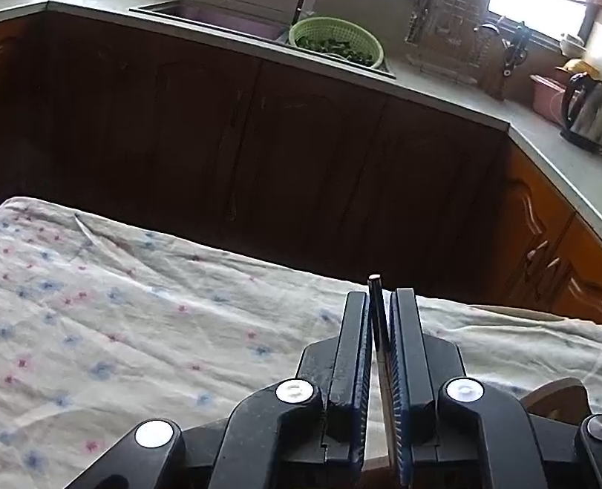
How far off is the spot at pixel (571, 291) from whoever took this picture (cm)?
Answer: Close to 77.0 centimeters.
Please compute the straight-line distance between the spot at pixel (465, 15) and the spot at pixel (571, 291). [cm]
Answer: It comes to 105.9 centimeters.
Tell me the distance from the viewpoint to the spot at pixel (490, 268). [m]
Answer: 1.124 meters, roughly.
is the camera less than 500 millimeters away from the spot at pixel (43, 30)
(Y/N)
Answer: N
